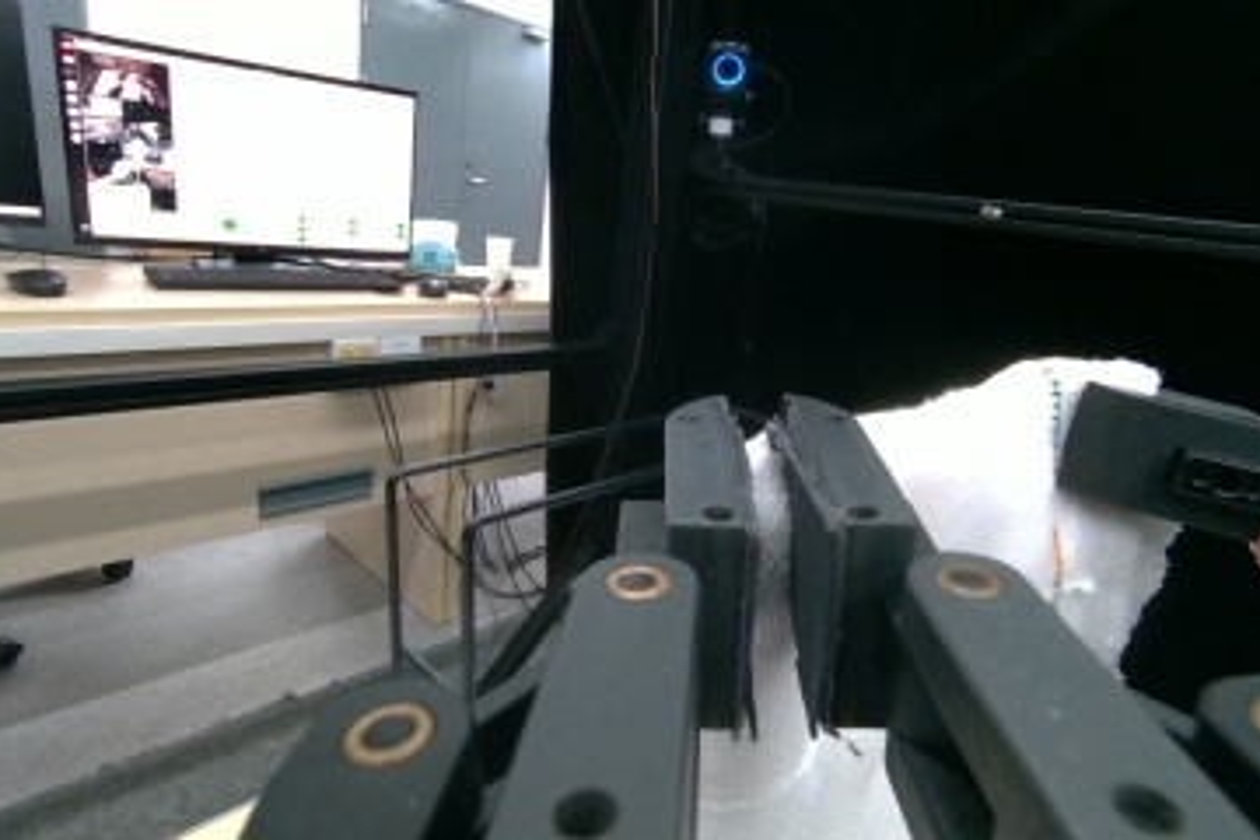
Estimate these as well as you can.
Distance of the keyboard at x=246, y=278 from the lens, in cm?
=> ~140.3cm.
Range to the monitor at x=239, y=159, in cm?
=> ~147.1cm.
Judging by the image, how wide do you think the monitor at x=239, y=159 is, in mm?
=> ~362mm.
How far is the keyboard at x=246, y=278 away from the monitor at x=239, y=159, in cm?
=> ~26.0cm.
